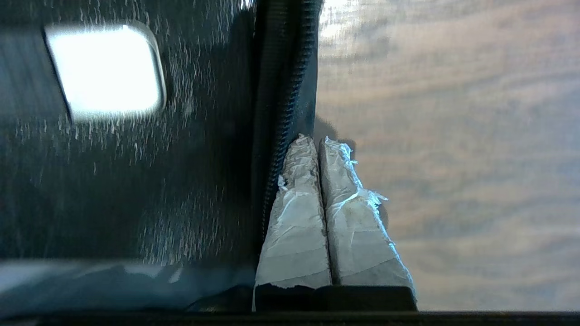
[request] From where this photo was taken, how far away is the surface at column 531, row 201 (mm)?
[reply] about 285 mm
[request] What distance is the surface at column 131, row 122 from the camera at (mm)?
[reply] about 218 mm
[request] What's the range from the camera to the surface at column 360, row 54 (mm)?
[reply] about 226 mm
